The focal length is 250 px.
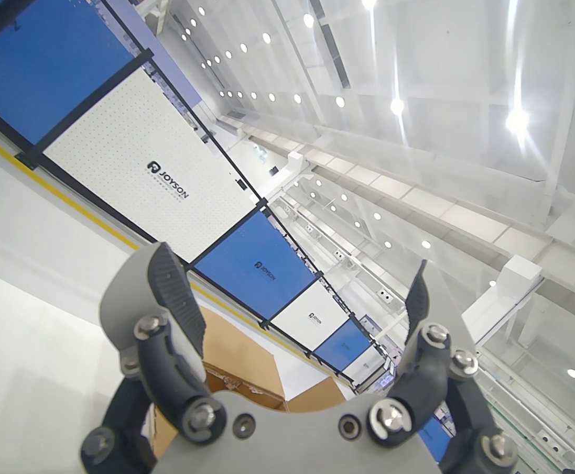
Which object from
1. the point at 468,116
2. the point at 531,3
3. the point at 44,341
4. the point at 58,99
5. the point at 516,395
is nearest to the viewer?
the point at 44,341

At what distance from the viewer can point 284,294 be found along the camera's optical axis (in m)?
3.389

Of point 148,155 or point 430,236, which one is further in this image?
point 430,236

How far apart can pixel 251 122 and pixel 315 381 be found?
734.1cm

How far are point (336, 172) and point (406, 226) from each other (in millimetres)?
2311

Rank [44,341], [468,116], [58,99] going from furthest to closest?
[468,116] → [58,99] → [44,341]

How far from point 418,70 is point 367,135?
6.179 feet

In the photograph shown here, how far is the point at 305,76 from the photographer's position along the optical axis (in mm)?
5870

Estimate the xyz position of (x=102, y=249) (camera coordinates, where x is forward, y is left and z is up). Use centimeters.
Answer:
(179.0, 132.2, -8.9)

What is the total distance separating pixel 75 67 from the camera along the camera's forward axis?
166.8 centimetres

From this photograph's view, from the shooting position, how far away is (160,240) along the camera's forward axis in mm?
2387

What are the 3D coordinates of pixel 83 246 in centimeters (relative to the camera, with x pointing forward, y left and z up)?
(164.8, 135.0, -6.5)

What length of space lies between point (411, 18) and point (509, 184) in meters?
3.112

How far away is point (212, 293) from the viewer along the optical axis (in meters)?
2.842

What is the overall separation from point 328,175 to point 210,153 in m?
5.391

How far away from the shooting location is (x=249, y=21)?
5912mm

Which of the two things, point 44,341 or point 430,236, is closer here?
point 44,341

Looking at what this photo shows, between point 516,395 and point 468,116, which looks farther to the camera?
point 516,395

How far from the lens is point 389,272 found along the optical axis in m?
6.703

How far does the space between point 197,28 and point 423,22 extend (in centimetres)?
642.4

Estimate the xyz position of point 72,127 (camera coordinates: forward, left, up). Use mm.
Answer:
(1788, 1540, 786)

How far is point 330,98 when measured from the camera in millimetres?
5879

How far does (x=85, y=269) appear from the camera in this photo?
151.5 cm
